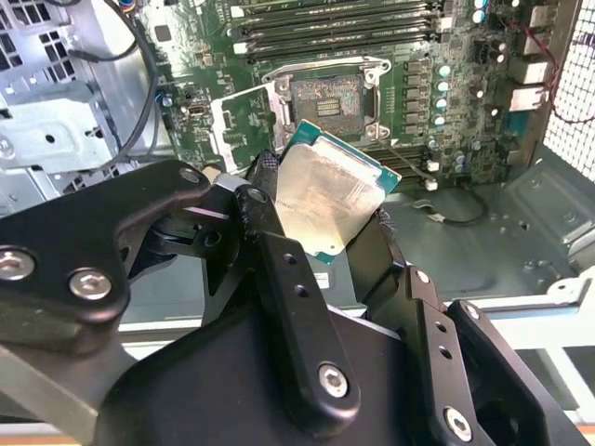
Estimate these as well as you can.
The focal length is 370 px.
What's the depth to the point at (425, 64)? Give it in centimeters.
29 cm

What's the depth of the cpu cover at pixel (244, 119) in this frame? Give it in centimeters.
32 cm

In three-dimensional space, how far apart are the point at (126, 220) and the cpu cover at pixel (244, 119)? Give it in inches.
10 in

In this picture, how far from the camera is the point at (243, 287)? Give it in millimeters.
90 mm

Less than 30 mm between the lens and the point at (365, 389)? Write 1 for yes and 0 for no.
0

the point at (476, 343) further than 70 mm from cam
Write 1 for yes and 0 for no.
1

